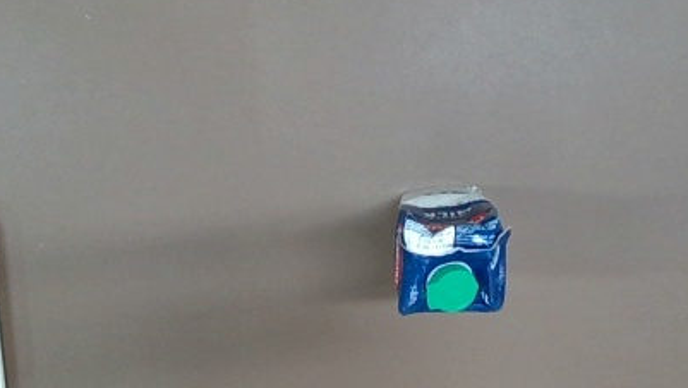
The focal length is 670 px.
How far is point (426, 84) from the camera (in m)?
0.610
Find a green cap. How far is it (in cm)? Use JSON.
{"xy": [450, 285], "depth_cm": 42.8}
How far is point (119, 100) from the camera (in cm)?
62.2
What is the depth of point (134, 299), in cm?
64.4
